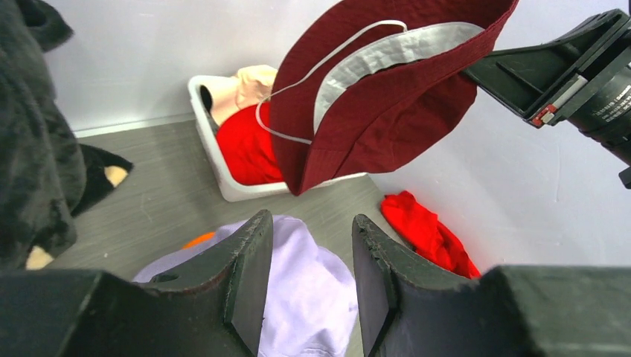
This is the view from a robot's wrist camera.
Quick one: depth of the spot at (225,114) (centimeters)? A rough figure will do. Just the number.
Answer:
65
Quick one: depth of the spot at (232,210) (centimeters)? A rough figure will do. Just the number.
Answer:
61
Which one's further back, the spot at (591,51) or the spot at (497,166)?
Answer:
spot at (497,166)
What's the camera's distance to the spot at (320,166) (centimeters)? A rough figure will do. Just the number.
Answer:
34
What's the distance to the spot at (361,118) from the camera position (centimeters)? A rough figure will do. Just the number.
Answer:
31
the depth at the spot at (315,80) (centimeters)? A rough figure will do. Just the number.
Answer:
33
